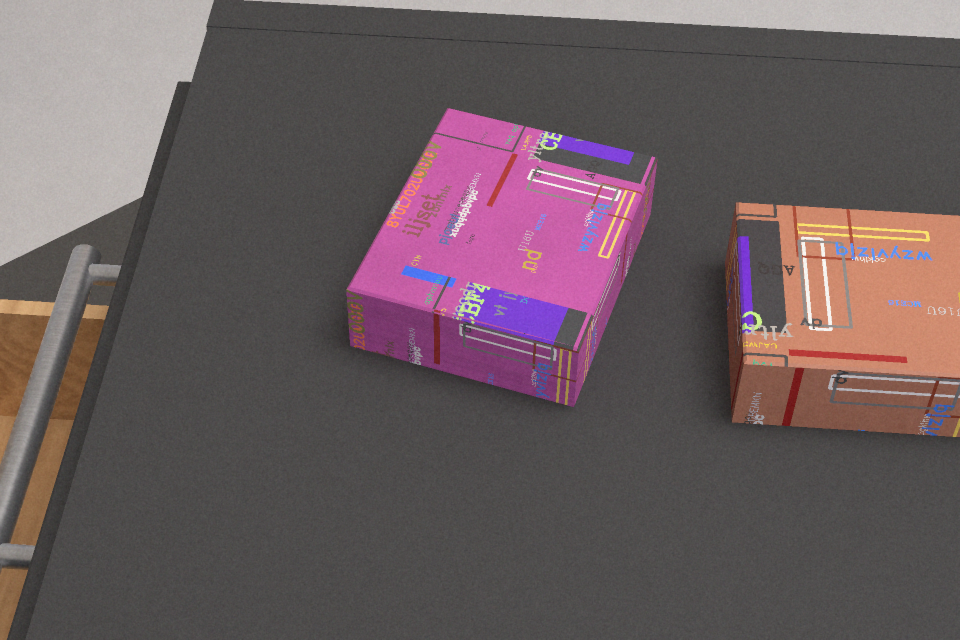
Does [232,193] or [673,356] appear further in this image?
[232,193]

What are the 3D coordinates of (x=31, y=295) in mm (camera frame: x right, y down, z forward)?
(-273, -15, 979)

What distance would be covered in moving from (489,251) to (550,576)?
0.10 metres

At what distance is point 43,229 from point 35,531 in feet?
4.50

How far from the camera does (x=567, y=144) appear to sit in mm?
516

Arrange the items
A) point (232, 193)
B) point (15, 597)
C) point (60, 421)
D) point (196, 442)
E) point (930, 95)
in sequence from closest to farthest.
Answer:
point (196, 442), point (232, 193), point (930, 95), point (15, 597), point (60, 421)

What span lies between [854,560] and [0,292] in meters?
0.67

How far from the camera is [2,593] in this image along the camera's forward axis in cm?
68.5

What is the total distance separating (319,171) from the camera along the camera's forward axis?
1.786 feet

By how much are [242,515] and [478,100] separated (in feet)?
0.63

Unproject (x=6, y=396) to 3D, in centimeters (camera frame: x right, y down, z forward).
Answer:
(-21.7, 3.5, 73.9)

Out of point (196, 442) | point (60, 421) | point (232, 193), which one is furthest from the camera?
point (60, 421)

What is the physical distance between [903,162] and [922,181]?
0.01 meters

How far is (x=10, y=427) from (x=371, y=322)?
328mm

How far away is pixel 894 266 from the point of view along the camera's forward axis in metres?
0.48

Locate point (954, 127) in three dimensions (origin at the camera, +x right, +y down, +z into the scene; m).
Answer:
(0.166, -0.068, 0.564)

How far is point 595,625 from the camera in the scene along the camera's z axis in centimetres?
42.6

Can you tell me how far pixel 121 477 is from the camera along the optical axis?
1.499ft

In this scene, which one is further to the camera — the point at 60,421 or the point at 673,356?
the point at 60,421

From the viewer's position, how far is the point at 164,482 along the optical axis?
0.46 metres

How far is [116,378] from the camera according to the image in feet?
1.58

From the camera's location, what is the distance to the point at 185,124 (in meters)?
0.56

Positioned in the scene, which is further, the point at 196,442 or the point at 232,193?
the point at 232,193
